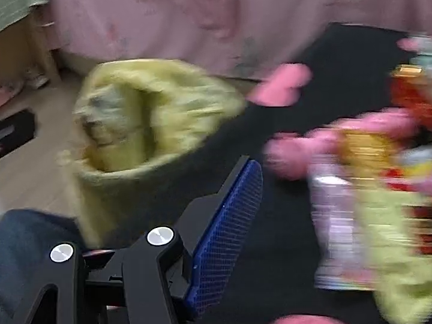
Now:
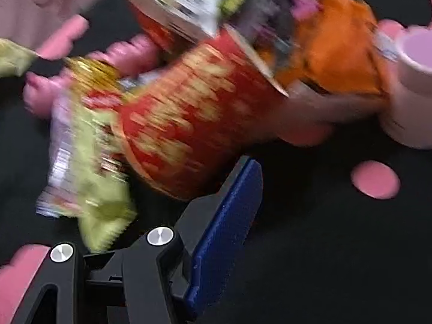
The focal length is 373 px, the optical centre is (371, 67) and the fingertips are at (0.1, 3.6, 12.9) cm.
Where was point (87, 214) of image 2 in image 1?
[393, 290]
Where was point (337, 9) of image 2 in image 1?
out of view
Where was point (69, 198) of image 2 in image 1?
[363, 273]
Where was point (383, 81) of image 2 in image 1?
out of view
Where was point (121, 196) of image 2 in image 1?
out of view
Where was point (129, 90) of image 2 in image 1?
[407, 167]
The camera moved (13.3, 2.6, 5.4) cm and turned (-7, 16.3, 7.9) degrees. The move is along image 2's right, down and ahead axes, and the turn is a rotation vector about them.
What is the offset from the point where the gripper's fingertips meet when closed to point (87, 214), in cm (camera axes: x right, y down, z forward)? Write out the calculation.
Same point in image 1: (393, 290)
Lens distortion: too large to triangulate
Estimated depth ≈ 15.3 cm
Right of the camera ≈ -16.1 cm
Down from the camera ≈ 8.4 cm
From the fingertips = (right, down, depth) − fingertips = (-16.1, 8.4, 15.3) − (0.1, 3.6, 12.9) = (-16.2, 4.8, 2.4) cm
Between the fingers? no
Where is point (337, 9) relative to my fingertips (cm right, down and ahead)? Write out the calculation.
Same point in image 1: out of view, so can't triangulate
Estimated depth ≈ 28.6 cm
Right of the camera = (x − centre x) × depth / focal length = (337 − 371) × 28.6 / 373 = -2.6 cm
Down from the camera = (y − centre y) × depth / focal length = (9 − 67) × 28.6 / 373 = -4.4 cm
From the fingertips = (right, down, depth) − fingertips = (-2.6, -4.4, 28.6) − (0.1, 3.6, 12.9) = (-2.7, -8.0, 15.7) cm
Between the fingers? no
